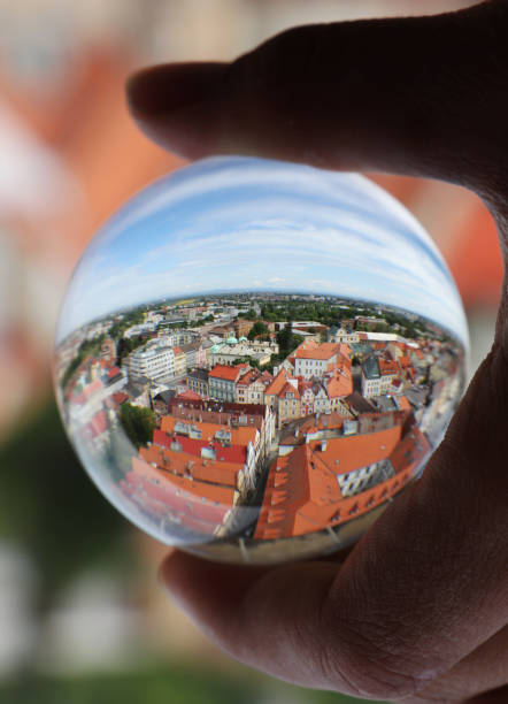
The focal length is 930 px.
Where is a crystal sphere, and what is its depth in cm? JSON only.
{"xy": [258, 357], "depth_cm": 11.5}
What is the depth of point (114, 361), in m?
0.12
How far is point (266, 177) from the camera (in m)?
0.13
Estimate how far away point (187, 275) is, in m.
0.12
